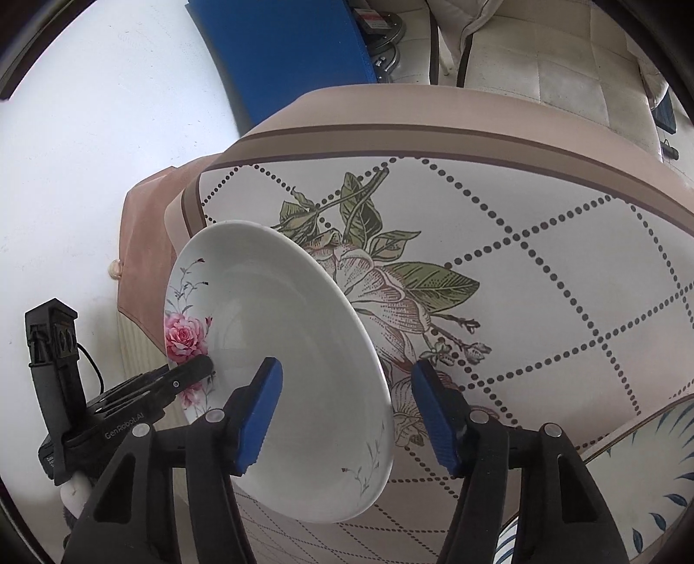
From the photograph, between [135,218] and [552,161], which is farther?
[135,218]

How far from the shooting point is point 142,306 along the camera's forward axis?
352 mm

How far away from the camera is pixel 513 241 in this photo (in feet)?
0.374

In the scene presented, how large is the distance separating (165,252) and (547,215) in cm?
38.5

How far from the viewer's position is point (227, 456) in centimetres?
6.1

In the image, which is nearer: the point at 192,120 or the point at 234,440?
the point at 234,440

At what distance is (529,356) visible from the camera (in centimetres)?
11.5

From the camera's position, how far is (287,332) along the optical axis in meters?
0.146

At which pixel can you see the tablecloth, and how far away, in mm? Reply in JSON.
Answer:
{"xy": [564, 260], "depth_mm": 101}

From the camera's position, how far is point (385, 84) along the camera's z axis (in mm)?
135

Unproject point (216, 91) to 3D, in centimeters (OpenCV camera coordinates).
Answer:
(-32.8, -51.6, 47.3)

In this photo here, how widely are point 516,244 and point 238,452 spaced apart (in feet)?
0.477

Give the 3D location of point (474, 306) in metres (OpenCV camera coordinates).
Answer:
(0.067, 0.006, 0.128)

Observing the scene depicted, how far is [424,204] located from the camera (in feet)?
0.438

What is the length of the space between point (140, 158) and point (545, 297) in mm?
678

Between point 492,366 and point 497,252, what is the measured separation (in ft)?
0.199

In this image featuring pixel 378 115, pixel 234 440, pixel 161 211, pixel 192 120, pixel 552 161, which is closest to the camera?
pixel 234 440

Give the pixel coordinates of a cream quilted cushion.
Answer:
[541,52]

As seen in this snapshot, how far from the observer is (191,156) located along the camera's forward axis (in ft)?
1.636
